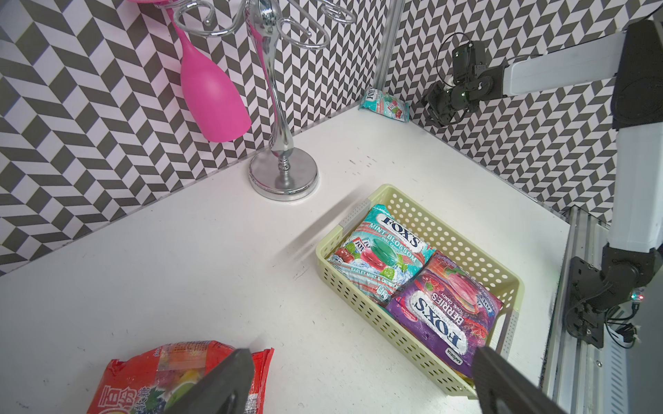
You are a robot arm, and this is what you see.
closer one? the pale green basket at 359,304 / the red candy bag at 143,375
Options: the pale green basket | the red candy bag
the red candy bag
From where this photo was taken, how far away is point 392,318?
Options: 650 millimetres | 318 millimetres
318 millimetres
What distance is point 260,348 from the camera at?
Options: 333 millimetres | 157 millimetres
333 millimetres
